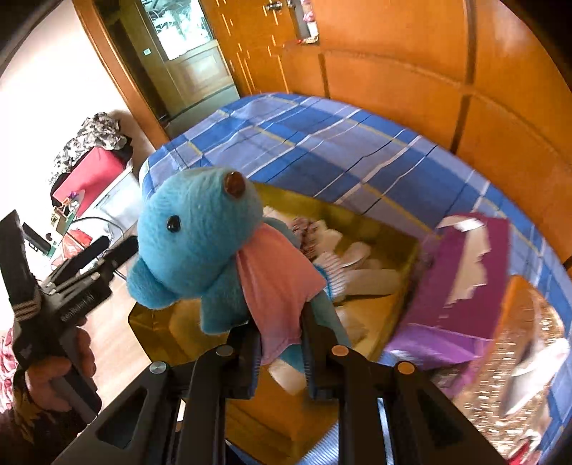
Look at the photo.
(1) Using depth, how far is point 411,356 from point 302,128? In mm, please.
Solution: 482 mm
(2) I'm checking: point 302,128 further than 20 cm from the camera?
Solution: yes
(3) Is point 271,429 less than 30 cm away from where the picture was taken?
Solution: yes
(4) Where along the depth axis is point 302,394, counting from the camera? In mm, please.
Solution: 201 mm
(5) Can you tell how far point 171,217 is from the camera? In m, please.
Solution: 0.078 m
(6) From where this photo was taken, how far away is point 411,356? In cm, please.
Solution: 15.7 cm
